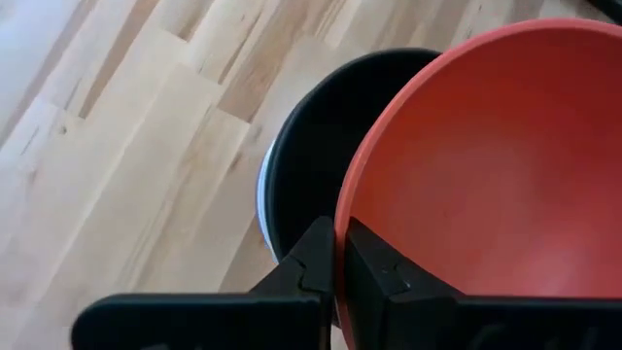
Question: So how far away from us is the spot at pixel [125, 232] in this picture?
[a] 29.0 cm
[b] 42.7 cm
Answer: a

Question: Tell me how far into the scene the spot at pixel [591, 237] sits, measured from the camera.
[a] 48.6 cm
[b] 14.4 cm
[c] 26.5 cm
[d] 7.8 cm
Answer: b

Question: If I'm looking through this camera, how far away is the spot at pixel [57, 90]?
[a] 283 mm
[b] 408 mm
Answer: a

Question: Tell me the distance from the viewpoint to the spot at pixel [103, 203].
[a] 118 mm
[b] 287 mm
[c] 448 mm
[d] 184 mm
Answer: b

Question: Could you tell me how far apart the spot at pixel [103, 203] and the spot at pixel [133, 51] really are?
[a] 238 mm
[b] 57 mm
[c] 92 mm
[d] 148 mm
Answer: d

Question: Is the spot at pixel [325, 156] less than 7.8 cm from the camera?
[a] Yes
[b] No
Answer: b

